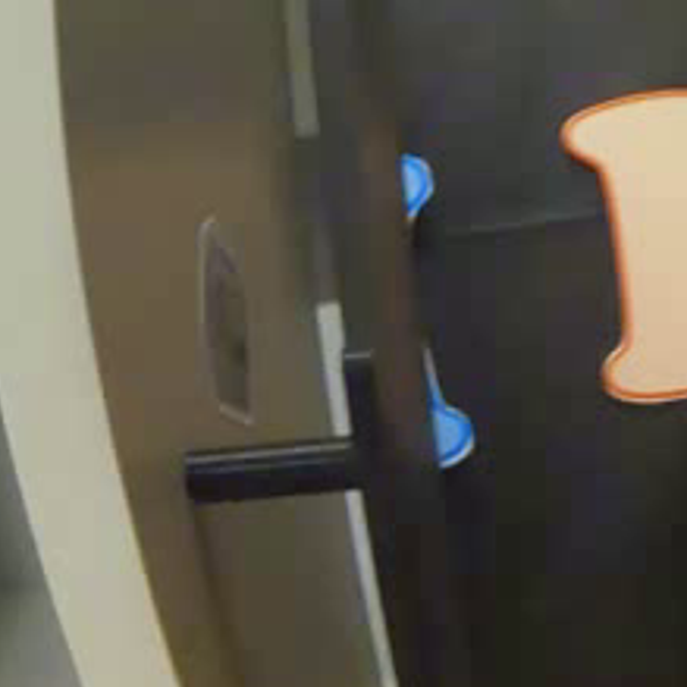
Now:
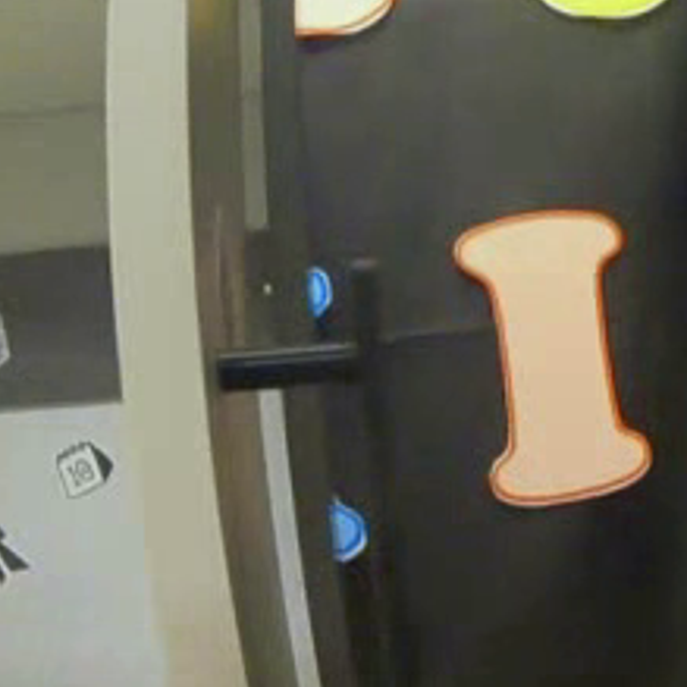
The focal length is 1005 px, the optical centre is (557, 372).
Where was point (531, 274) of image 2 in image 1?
[646, 158]
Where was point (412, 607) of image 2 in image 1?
[516, 507]
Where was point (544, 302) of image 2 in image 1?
[660, 188]
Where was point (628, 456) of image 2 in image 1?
out of view
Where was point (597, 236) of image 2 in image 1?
out of view
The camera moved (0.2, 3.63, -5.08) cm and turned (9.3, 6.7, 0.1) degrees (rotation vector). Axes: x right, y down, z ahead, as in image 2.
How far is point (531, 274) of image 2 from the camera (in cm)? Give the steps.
In image 1: (646, 158)
Lens distortion: too large to triangulate
Depth by eye ~ 92.1 cm
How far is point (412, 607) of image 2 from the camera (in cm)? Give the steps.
In image 1: (516, 507)
Lens distortion: too large to triangulate
Depth by eye ~ 90.1 cm
